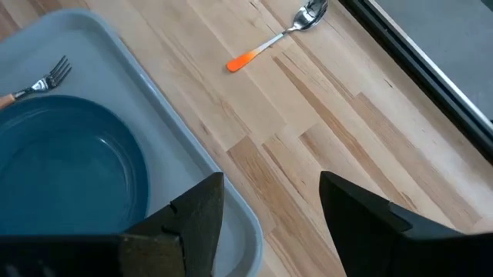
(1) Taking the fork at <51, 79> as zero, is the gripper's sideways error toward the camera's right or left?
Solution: right
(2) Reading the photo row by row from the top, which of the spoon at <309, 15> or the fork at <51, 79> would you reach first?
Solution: the spoon
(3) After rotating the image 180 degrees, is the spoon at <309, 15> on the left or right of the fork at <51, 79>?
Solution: left
